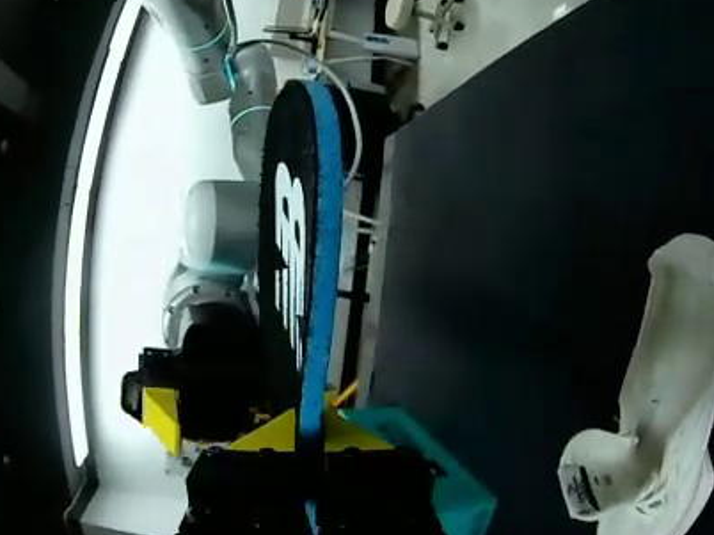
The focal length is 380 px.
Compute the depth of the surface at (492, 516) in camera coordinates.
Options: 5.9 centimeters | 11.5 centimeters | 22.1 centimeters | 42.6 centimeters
42.6 centimeters
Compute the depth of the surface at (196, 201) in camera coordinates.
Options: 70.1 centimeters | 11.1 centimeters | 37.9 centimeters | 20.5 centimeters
37.9 centimeters
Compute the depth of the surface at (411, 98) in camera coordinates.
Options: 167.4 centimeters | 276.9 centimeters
276.9 centimeters
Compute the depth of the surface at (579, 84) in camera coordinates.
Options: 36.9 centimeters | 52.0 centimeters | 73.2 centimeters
36.9 centimeters
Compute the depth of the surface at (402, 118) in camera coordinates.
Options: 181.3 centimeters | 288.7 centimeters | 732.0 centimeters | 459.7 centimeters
288.7 centimeters
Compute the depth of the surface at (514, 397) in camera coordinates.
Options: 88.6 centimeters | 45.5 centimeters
45.5 centimeters
